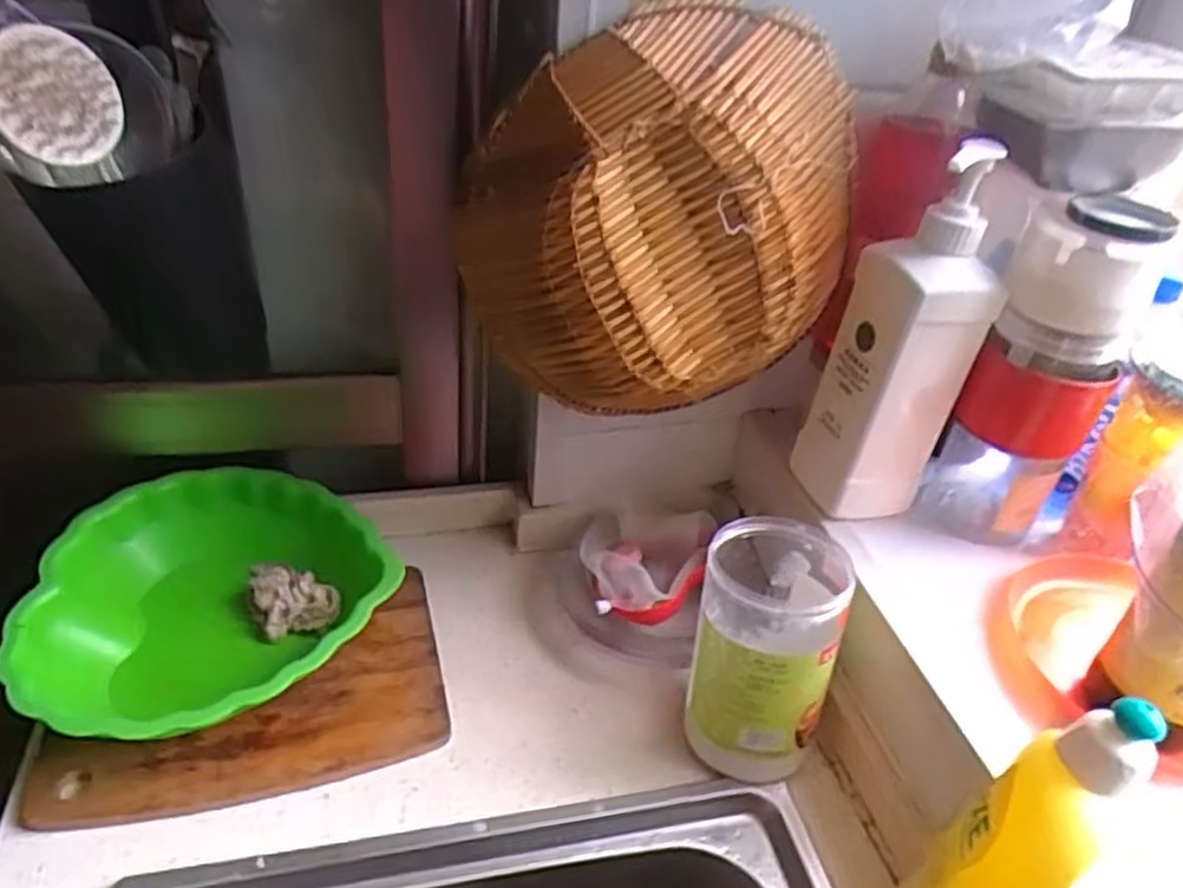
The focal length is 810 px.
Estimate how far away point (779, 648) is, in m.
0.552
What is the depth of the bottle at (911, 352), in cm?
60.1
